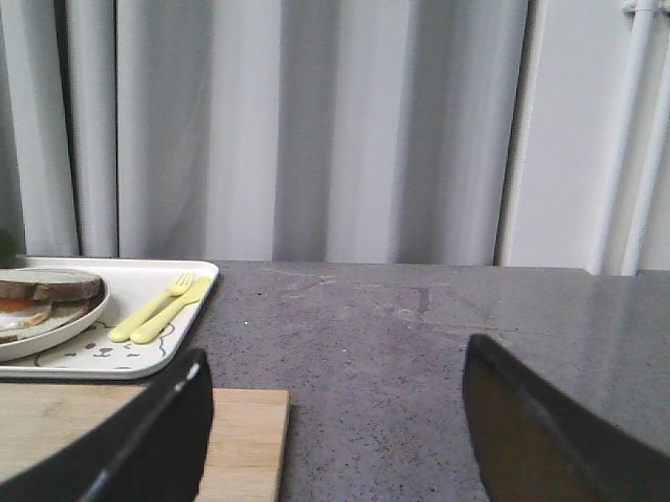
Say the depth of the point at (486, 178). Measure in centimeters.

71.9 centimeters

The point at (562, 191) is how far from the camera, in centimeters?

71.3 centimeters

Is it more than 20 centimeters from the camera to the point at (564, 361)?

Yes

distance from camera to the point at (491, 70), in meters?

0.681 meters

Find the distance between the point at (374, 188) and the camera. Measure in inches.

29.1 inches

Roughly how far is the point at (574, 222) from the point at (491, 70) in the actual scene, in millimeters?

241 millimeters

